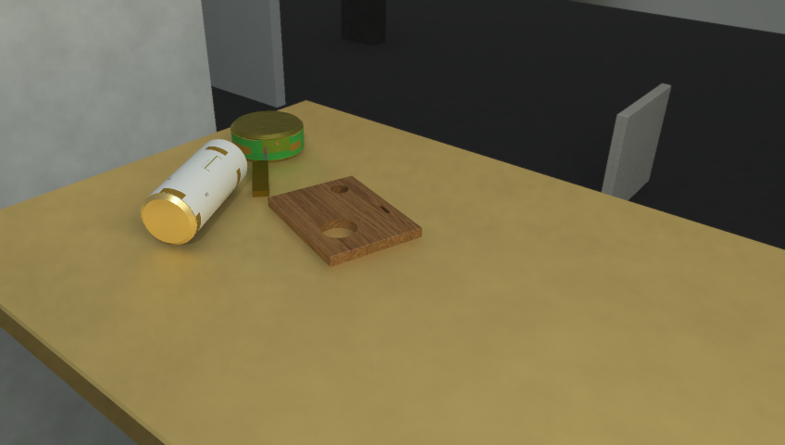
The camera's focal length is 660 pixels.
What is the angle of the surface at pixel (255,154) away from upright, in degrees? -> 0°
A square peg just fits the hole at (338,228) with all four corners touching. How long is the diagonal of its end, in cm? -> 3.5 centimeters
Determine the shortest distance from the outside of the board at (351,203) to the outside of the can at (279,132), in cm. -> 8.9 centimeters
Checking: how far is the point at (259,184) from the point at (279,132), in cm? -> 8.3 centimeters
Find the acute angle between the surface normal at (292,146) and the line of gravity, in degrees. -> 90°
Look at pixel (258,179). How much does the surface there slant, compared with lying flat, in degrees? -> 0°
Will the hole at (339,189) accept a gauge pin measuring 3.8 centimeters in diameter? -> no
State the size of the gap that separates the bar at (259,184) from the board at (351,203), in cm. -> 2.0 centimeters
